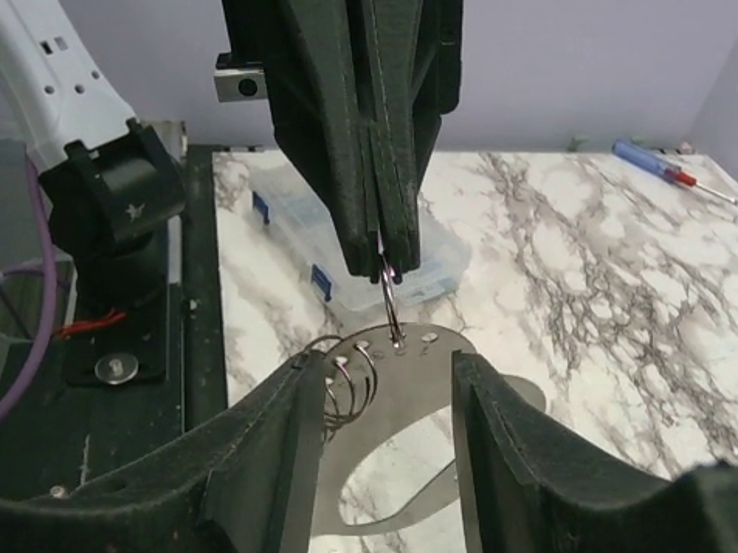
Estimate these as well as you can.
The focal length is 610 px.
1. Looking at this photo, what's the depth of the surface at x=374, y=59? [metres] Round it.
0.14m
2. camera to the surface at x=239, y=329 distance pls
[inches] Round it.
20in
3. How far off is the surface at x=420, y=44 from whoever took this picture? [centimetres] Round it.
17cm
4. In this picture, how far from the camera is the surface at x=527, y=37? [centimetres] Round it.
76cm
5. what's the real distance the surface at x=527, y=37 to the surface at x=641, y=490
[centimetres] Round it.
79cm
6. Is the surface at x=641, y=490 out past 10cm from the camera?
nope
